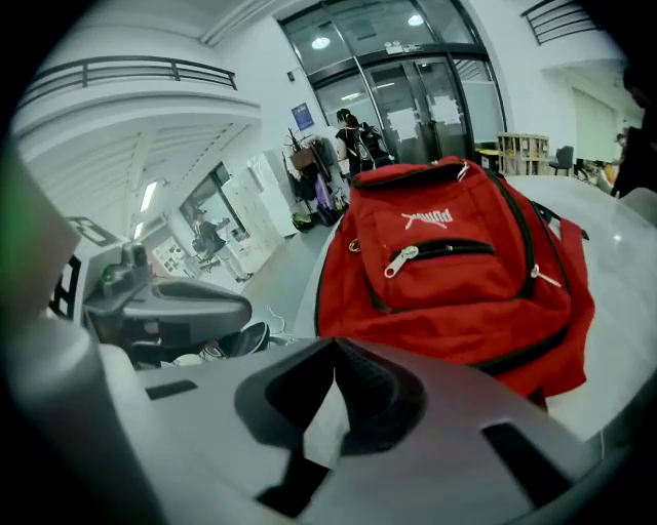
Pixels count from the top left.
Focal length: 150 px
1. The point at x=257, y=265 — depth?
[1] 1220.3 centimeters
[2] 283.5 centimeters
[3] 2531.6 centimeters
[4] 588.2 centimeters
[2] 283.5 centimeters
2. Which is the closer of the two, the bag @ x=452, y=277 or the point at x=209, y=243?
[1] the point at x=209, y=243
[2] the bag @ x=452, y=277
[2] the bag @ x=452, y=277
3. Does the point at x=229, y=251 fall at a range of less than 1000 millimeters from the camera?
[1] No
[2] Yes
[1] No
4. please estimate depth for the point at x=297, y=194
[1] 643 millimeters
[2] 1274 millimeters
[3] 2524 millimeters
[3] 2524 millimeters
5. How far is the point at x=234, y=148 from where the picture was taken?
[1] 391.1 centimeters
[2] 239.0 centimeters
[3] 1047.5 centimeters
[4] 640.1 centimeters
[2] 239.0 centimeters
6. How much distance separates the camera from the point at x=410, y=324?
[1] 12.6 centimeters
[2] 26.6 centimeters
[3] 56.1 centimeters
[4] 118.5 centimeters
[1] 12.6 centimeters
